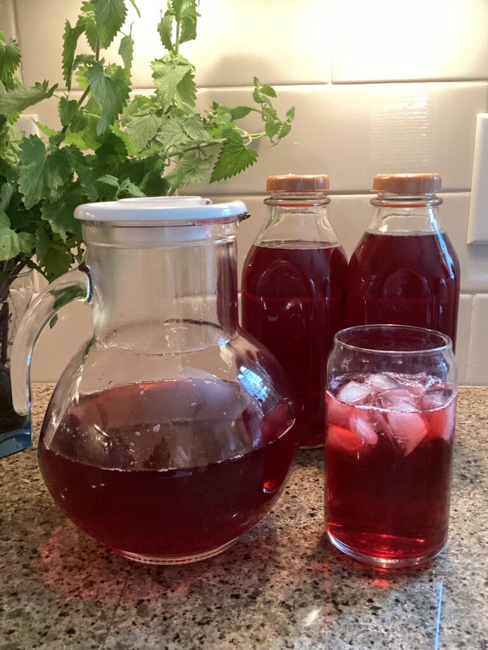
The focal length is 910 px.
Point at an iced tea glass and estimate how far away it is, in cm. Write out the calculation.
Pixel: (389, 444)
Opposite edges: (386, 567), (391, 325)
Apparent span = sqrt((391 - 386)**2 + (567 - 325)**2) = 242 px
Real span ~ 14.9 cm
Depth = focal length * real span / apparent span = 910 * 14.9 / 242 = 56.0 cm
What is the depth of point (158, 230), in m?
0.532
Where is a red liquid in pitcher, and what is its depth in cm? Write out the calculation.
Pixel: (166, 442)
Opposite edges: (43, 475), (293, 456)
Apparent span = sqrt((293 - 43)**2 + (475 - 456)**2) = 251 px
Real span ~ 14.9 cm
Depth = focal length * real span / apparent span = 910 * 14.9 / 251 = 54.0 cm
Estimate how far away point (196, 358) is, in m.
0.568
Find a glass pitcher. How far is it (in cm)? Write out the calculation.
Pixel: (161, 386)
Opposite edges: (145, 199), (173, 563)
Apparent span = sqrt((173 - 145)**2 + (563 - 199)**2) = 365 px
Real span ~ 22.2 cm
Depth = focal length * real span / apparent span = 910 * 22.2 / 365 = 55.3 cm
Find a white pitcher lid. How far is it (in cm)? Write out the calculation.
Pixel: (158, 209)
Opposite edges: (75, 212), (246, 208)
Apparent span = sqrt((246 - 75)**2 + (212 - 208)**2) = 171 px
Real span ~ 9.8 cm
Depth = focal length * real span / apparent span = 910 * 9.8 / 171 = 52.2 cm
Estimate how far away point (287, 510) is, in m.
0.630
